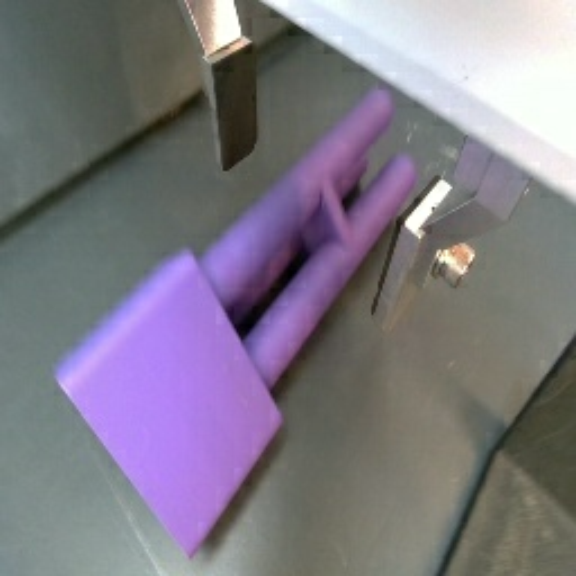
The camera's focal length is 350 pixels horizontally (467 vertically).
camera-to-surface at x=286, y=435 distance (centimetres):
13.3
distance between the surface at x=16, y=363 and the surface at x=518, y=181 (centimetres):
18.2
viewer distance to the surface at x=230, y=82 (centimetres):
11.6
